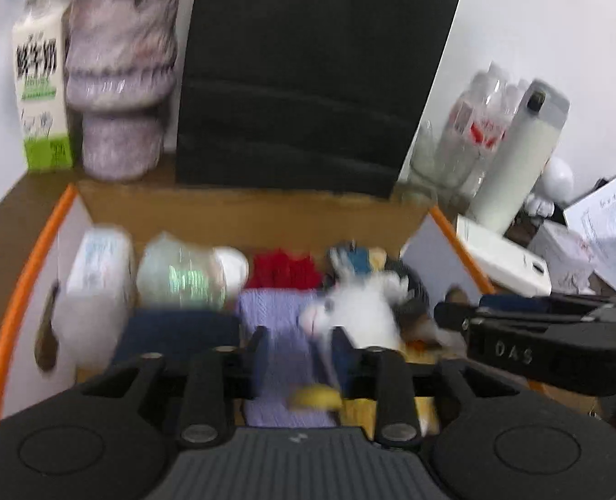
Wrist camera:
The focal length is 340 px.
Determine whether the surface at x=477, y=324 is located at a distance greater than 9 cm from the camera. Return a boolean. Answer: True
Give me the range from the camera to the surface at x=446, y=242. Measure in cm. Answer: 29.2 cm.
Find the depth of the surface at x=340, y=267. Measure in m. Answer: 0.267 m.
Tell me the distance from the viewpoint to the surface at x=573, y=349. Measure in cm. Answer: 9.6 cm.
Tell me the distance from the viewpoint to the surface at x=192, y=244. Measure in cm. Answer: 28.8 cm.
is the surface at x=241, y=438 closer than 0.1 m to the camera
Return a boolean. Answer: True
